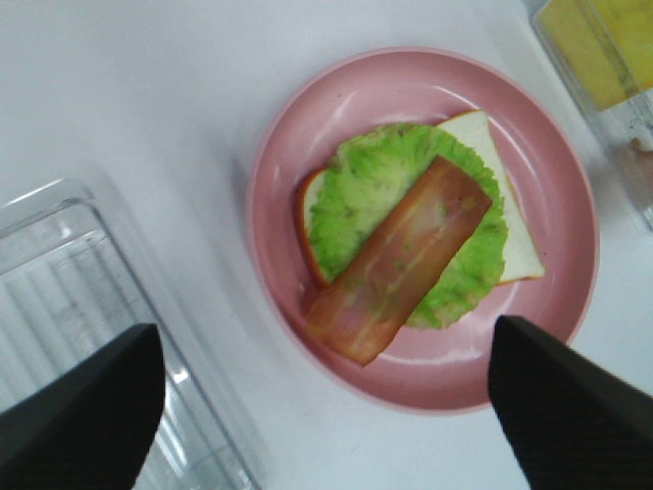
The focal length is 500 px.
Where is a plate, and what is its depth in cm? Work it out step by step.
Position in the image: (432, 370)
Edge pixels: (288, 328), (552, 122)
Size in the image = sqrt((552 - 288)**2 + (328 - 122)**2) = 335 px
Actual size ~ 19.8 cm
Depth = focal length * actual size / size in the image = 500 * 19.8 / 335 = 29.6 cm
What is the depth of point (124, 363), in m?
0.098
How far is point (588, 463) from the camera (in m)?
0.082
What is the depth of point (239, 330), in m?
0.282
